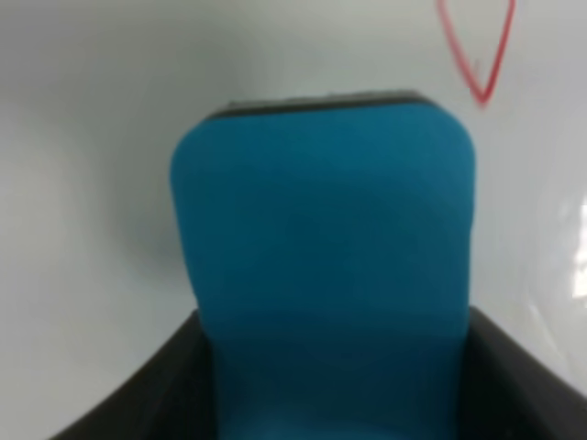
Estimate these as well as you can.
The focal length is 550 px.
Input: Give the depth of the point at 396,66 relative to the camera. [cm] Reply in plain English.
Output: The camera sees the point at 396,66 at a depth of 18.7 cm.
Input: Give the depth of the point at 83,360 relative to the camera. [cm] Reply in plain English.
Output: The camera sees the point at 83,360 at a depth of 20.7 cm.
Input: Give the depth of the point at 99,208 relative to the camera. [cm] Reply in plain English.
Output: The camera sees the point at 99,208 at a depth of 19.6 cm.
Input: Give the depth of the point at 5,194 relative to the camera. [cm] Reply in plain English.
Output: The camera sees the point at 5,194 at a depth of 19.4 cm.
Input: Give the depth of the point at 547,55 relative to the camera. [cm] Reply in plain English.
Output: The camera sees the point at 547,55 at a depth of 18.7 cm.
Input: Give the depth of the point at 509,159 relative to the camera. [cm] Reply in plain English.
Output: The camera sees the point at 509,159 at a depth of 19.5 cm.
